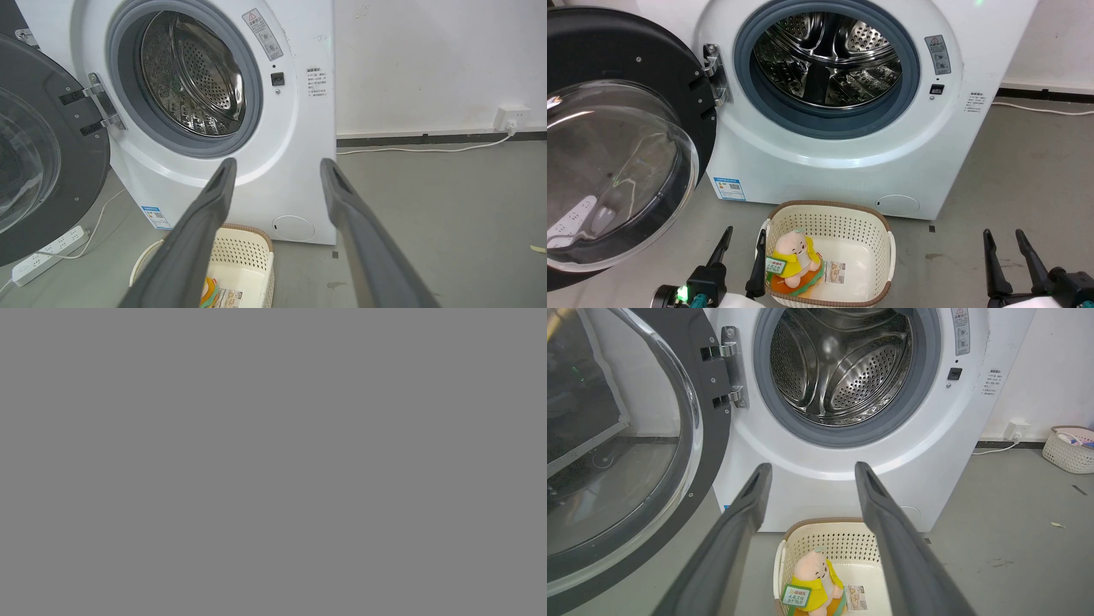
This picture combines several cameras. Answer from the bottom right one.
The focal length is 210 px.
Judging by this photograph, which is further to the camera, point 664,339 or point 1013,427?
point 1013,427

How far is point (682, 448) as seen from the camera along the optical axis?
288 mm

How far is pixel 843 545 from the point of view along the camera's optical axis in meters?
0.549

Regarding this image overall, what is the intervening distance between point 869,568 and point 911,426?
381 millimetres

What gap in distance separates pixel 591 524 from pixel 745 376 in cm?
30.8

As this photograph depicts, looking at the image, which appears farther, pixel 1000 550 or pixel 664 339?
pixel 1000 550

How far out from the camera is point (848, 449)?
1.561 ft

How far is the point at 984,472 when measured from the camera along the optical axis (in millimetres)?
932

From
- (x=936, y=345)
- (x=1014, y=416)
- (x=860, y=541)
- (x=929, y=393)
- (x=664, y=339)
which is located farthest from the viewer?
(x=1014, y=416)

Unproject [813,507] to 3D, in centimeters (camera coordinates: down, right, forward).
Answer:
(12.0, -2.0, 55.2)

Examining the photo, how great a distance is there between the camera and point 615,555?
0.207 metres

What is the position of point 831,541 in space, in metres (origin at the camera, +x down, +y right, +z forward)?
(0.204, 0.024, 0.539)

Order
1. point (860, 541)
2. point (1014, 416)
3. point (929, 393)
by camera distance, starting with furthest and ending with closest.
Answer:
point (1014, 416) > point (860, 541) > point (929, 393)

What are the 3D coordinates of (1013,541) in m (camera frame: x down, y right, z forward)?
(0.250, 0.608, 0.645)

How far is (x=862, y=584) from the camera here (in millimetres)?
527

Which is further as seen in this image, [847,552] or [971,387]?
[847,552]

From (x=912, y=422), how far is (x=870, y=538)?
29.8 cm

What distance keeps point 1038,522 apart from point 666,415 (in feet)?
3.582

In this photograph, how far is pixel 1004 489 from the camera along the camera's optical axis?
2.750 ft

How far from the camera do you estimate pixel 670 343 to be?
0.243 metres

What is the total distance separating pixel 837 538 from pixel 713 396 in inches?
16.64

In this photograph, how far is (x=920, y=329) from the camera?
346 millimetres

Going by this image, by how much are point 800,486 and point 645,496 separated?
0.296 metres
